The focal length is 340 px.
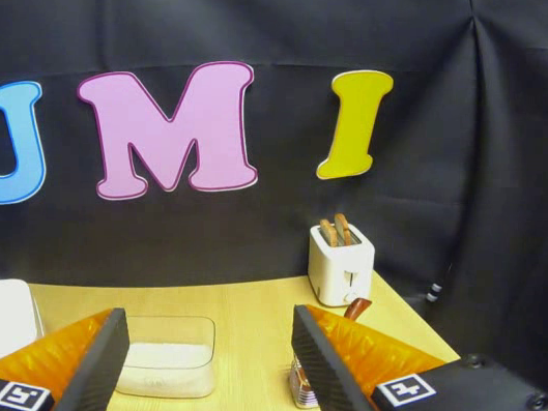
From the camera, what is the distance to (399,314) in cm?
71.8

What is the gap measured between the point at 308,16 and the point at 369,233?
64.2cm

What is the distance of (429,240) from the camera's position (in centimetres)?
89.7

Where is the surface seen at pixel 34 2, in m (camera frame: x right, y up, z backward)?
(-0.448, 0.456, -0.402)

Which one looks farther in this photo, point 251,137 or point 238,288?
point 238,288

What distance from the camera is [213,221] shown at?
77.0cm

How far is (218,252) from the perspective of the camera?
82.1 cm

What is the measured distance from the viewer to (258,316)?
2.492ft

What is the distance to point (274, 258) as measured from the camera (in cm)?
88.7

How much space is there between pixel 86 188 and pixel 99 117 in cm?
18.6

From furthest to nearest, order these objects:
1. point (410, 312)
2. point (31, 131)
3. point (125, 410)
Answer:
point (410, 312)
point (31, 131)
point (125, 410)

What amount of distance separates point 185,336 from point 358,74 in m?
0.730

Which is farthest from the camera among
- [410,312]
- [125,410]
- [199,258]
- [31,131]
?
[199,258]

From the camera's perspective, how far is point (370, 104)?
0.725 m

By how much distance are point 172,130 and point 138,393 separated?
22.76 inches

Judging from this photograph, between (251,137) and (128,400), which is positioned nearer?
(128,400)

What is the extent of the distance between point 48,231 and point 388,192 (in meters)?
0.875

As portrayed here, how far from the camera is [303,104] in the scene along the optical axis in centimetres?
68.5

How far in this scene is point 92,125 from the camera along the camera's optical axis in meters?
0.580

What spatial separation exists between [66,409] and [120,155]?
653 millimetres

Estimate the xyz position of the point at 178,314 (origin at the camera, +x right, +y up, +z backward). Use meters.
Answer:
(-0.222, -0.313, -0.759)

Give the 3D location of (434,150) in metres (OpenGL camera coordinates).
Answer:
(0.440, 0.150, -0.807)

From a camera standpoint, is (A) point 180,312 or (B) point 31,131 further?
(A) point 180,312
